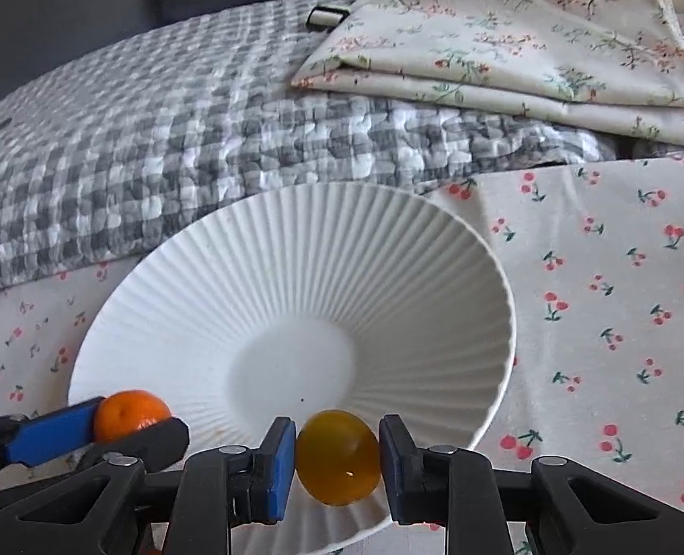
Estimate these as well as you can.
Operator: For the bowl at (312,259) and the cherry-print cloth at (675,326), whose distance to the camera is larger?
Robot: The bowl
Operator: For the yellow-orange fruit at (338,457) and point (255,55), whose distance to the camera is larger?
Robot: Point (255,55)
Operator: For point (339,378) and point (45,288), whose distance to the camera is larger?
Robot: Point (45,288)
